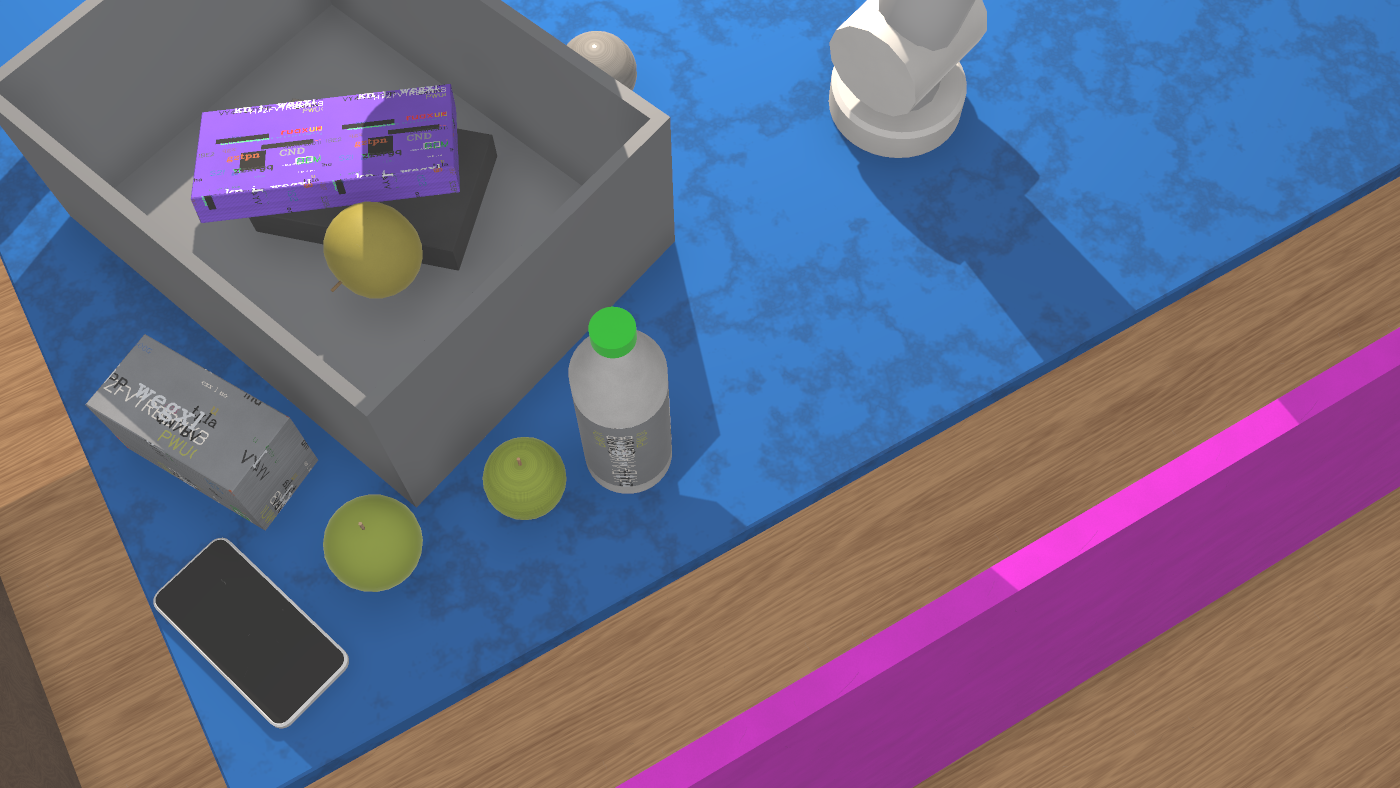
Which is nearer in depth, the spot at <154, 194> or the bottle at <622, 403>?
the bottle at <622, 403>
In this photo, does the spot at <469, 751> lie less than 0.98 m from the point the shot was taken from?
no
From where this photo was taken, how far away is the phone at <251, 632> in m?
~1.002 m
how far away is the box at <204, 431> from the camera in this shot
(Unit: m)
~0.986 m
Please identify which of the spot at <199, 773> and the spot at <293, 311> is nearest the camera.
the spot at <293, 311>
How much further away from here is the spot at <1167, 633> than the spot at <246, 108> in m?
~0.692 m
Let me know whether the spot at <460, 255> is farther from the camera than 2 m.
no
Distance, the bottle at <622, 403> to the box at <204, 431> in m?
~0.307 m
